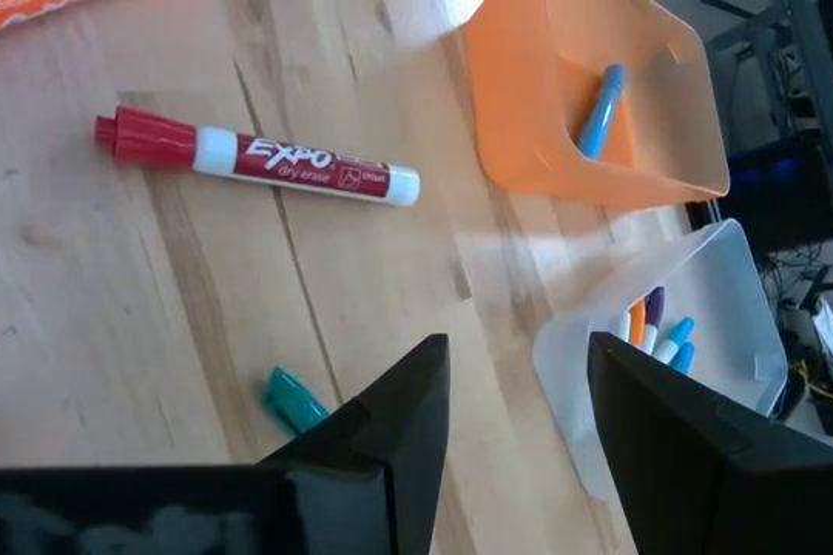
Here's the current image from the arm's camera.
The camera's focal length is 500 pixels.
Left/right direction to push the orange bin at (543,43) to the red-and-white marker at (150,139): left.
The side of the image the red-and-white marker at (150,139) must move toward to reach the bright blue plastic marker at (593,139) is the right.
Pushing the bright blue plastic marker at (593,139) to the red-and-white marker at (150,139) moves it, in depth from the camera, closer
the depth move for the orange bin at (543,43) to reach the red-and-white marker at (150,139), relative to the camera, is closer
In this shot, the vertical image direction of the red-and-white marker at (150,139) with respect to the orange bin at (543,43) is down.
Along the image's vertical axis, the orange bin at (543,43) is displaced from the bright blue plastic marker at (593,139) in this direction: up.
